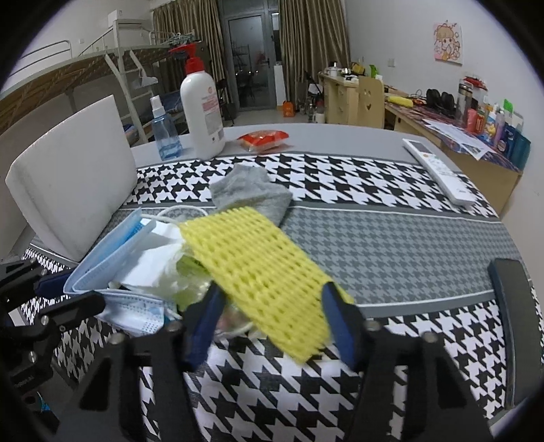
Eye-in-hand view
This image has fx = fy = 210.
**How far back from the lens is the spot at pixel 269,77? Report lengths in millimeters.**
2982 mm

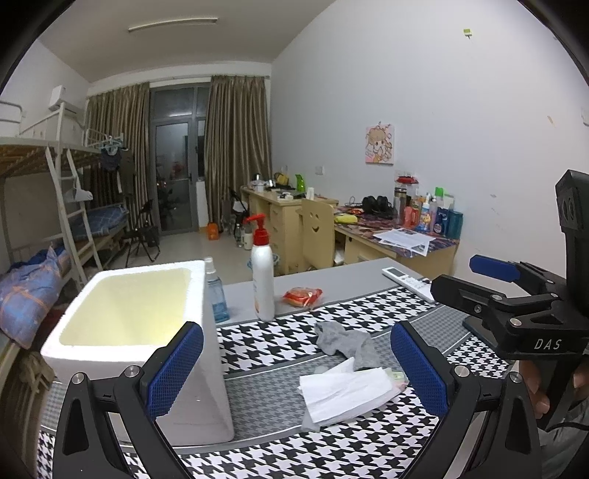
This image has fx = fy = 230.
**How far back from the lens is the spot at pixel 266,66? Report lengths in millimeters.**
3023 mm

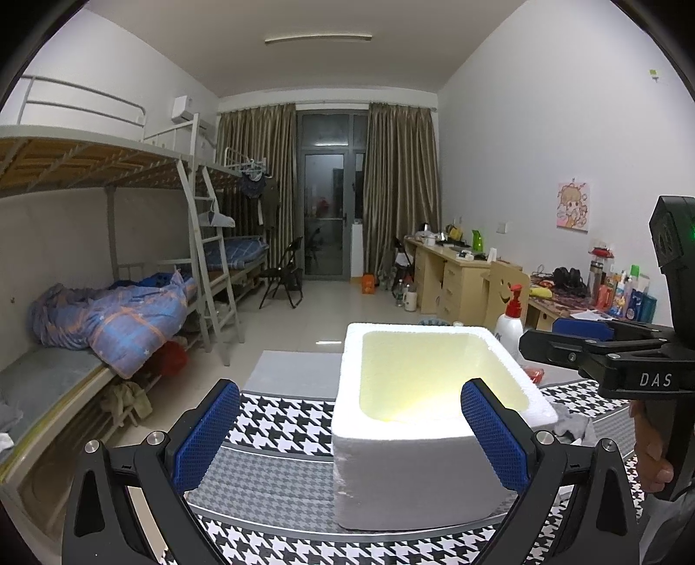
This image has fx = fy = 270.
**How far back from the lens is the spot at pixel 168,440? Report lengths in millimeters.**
63 mm

